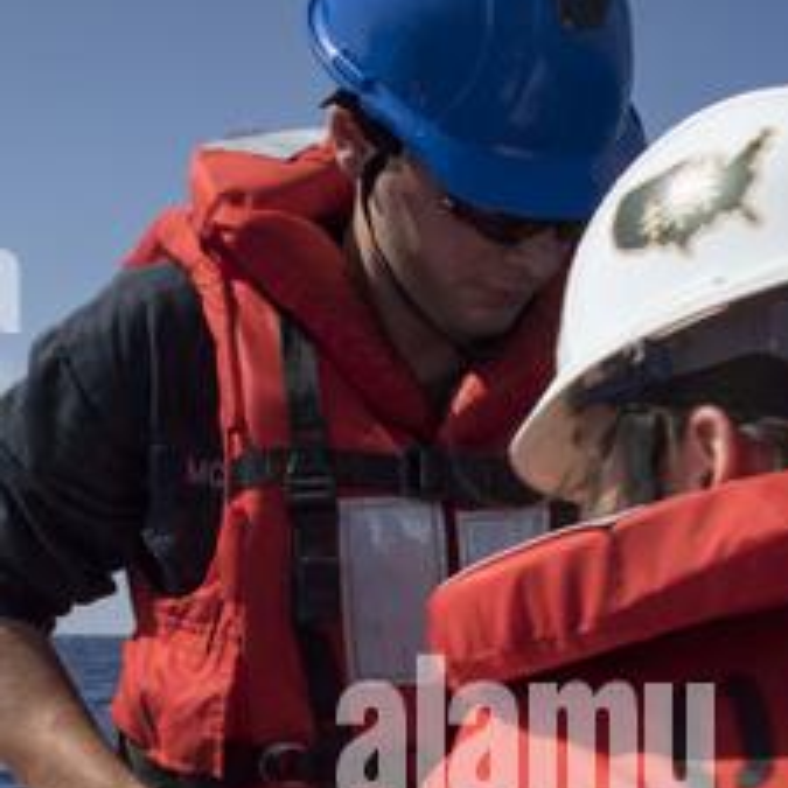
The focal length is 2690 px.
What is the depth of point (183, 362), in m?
2.015
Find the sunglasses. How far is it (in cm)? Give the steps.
Position in the image: (509, 225)
Edge pixels: (443, 208), (579, 236)
Span in pixels = sqrt((579 - 443)^2 + (236 - 208)^2) = 139 px
Real span: about 10.4 cm
Distance = focal length * real span / span in pixels = 2690 * 10.4 / 139 = 201.3 cm
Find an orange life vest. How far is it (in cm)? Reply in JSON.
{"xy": [295, 502], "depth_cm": 198.2}
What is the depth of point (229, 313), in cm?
199.8
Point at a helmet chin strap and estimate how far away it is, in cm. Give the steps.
Position in the image: (397, 281)
Edge pixels: (362, 169), (464, 365)
Span in pixels = sqrt((464 - 362)^2 + (365 - 169)^2) = 221 px
Real span: about 17.1 cm
Distance = focal length * real span / span in pixels = 2690 * 17.1 / 221 = 208.1 cm
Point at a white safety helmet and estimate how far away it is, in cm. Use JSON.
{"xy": [772, 243], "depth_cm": 144.3}
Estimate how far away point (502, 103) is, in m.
2.026
